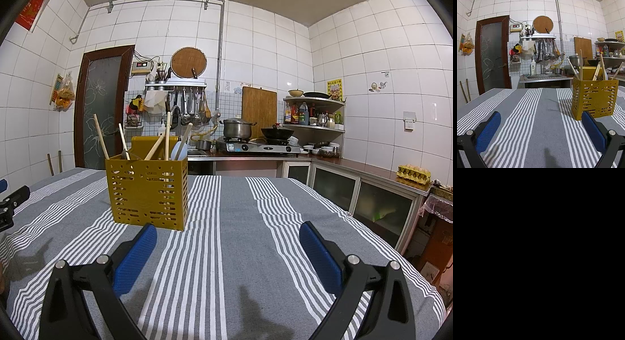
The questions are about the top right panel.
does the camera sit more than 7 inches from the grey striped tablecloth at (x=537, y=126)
yes

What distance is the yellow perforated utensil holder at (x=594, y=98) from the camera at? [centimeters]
approximately 26.7 centimeters

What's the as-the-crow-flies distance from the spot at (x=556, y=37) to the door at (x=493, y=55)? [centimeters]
approximately 117.3 centimeters

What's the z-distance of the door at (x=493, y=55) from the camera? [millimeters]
approximately 1504 millimeters

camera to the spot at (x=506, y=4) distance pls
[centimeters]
approximately 132.7 centimeters

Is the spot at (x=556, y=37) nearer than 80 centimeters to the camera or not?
no

